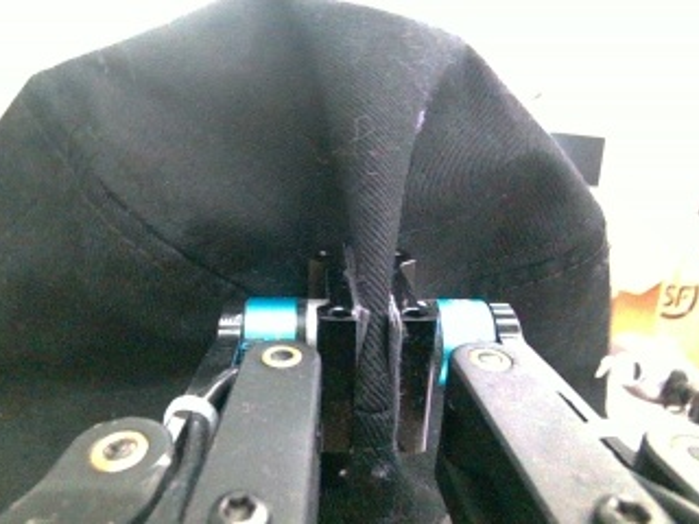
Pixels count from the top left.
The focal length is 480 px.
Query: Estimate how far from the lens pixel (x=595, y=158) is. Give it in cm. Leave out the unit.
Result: 364
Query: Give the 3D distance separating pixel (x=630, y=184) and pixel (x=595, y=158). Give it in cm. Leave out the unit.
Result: 30
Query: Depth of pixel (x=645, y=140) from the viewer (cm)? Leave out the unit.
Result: 355
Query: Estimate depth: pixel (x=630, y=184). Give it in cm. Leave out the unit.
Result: 357
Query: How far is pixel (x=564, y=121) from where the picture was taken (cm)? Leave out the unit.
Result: 368
